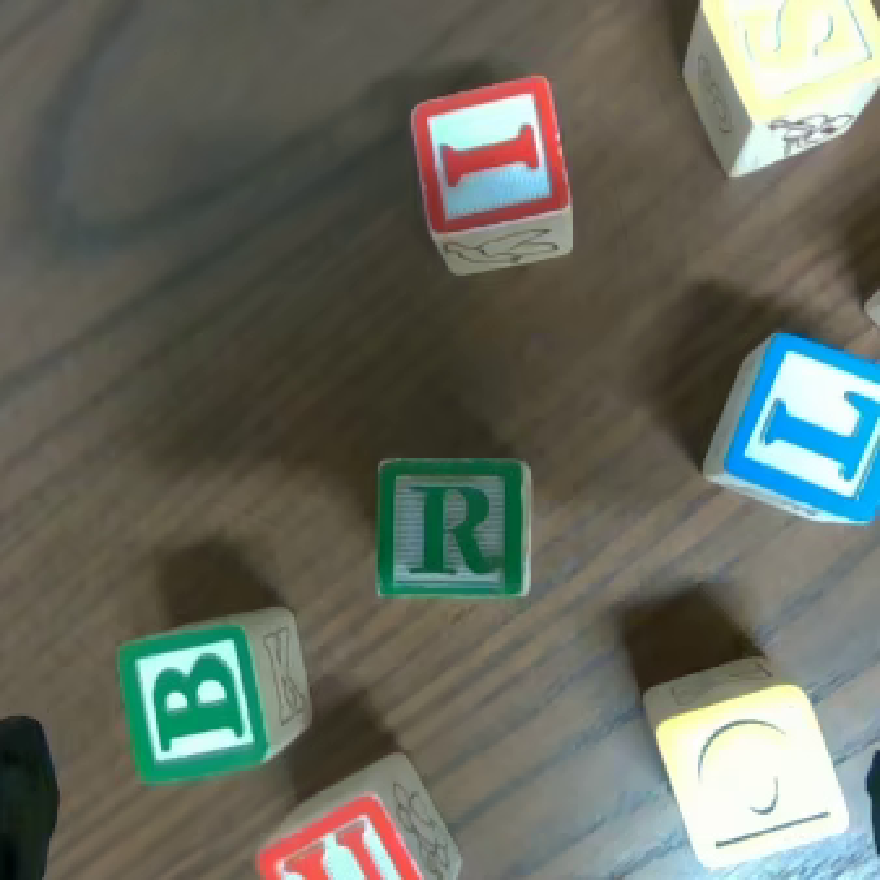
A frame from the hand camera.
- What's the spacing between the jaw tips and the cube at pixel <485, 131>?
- 130 millimetres
